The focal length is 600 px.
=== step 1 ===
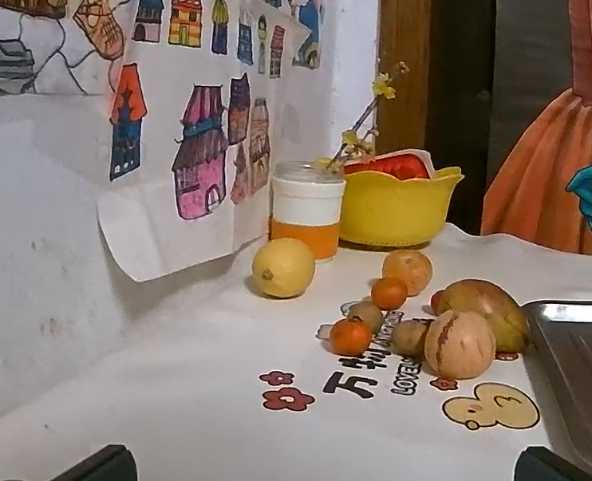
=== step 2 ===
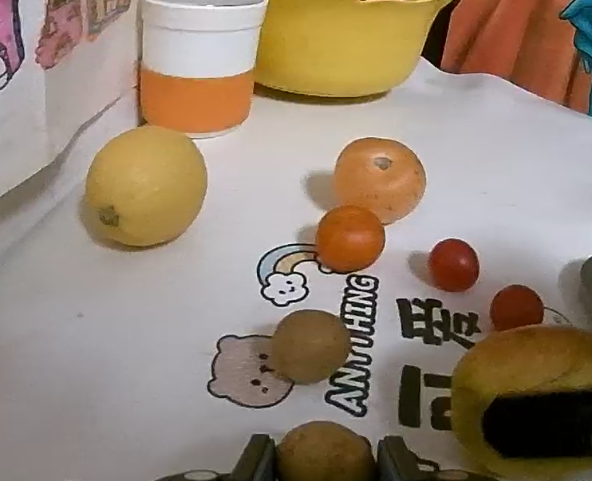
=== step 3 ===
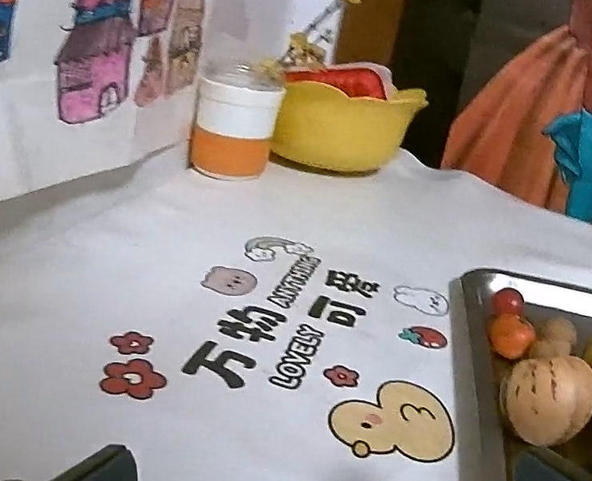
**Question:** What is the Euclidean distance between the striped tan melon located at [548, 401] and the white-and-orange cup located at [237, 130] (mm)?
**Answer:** 394

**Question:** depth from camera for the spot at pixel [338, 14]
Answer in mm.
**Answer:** 768

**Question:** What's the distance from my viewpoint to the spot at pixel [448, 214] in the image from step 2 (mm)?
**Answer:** 338

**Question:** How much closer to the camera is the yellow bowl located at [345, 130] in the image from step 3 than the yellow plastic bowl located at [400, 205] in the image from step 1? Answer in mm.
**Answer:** 93

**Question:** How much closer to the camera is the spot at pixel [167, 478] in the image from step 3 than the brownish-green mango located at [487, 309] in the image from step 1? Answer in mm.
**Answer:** 201

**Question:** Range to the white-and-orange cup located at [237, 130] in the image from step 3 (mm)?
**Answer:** 554

